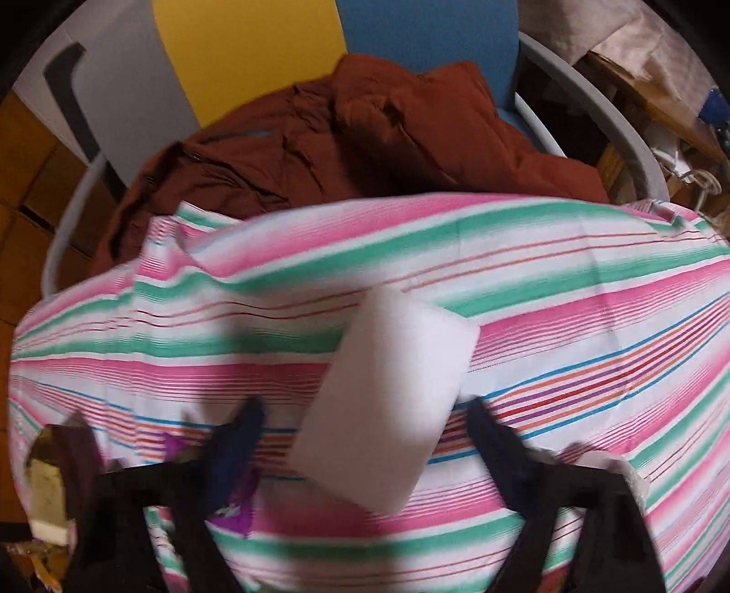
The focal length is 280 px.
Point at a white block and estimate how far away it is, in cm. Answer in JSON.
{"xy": [388, 397], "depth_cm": 11.7}
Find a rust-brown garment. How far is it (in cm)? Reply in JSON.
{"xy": [365, 137], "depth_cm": 21.1}
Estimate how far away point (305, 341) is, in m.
0.153
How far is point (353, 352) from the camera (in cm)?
12.5
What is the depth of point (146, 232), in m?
0.342
